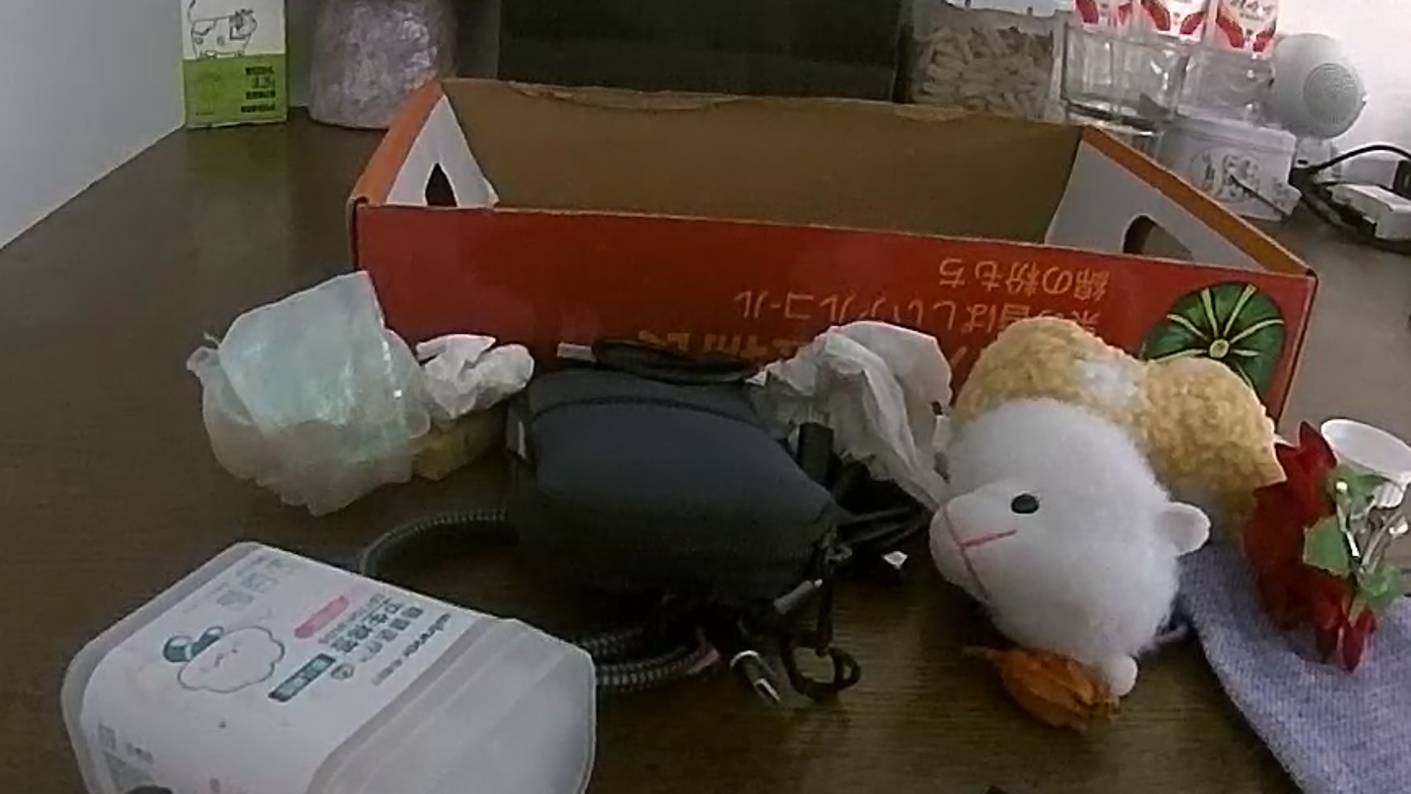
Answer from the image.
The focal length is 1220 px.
Prompt: gripper aperture needed for the plastic bag located at (x=315, y=410)? (in millimeters) Number only.
Response: 58

Prompt: depth check: the plastic bag located at (x=315, y=410) vs the orange cardboard box located at (x=541, y=217), which is farther
Response: orange cardboard box

Prompt: For the log: distance between the orange cardboard box located at (x=541, y=217) and the plastic bag located at (x=315, y=410)? (in millimeters) Number only.
Response: 99

